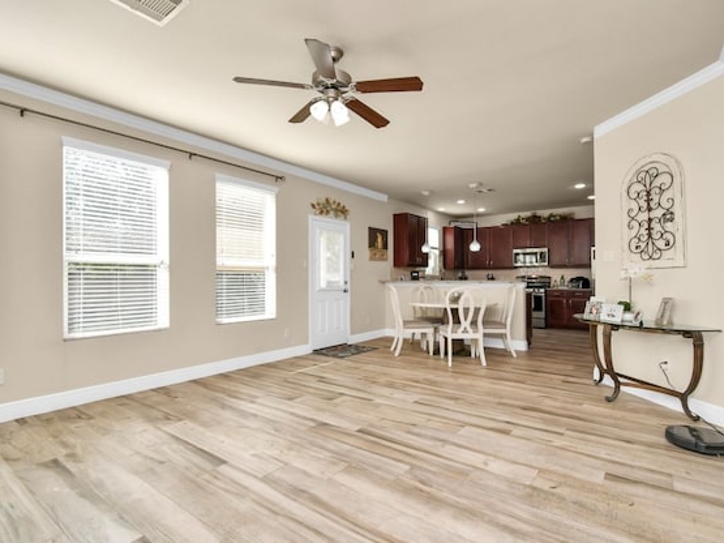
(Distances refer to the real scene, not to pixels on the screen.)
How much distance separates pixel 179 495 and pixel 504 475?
1.72m

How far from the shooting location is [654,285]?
331 centimetres

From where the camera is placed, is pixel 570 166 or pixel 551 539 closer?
pixel 551 539

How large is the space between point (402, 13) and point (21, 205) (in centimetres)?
323

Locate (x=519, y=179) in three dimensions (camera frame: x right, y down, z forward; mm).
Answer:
(2535, -1476, 6139)

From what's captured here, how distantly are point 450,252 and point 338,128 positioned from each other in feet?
19.0

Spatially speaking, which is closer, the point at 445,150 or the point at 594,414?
the point at 594,414

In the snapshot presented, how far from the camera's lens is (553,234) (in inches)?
325

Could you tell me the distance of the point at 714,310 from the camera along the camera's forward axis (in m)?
2.87

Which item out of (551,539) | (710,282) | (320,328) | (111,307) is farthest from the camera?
(320,328)

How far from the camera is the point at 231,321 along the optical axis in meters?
4.67

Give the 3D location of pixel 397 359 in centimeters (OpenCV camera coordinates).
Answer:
(48, 119, 520)

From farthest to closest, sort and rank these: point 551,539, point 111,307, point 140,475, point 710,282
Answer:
point 111,307 → point 710,282 → point 140,475 → point 551,539

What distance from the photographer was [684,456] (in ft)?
7.57

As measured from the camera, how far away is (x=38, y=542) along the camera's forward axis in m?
1.65

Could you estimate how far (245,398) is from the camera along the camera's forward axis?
11.6 feet

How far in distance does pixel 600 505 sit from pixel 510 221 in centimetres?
809

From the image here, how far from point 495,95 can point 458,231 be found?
6128 mm

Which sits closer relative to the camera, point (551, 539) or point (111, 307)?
point (551, 539)

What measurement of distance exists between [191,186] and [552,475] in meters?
4.18

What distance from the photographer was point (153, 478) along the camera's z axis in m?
2.15

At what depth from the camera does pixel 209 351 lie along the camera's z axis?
4.42m

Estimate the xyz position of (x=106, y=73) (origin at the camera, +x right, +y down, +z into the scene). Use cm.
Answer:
(-195, -151, 297)
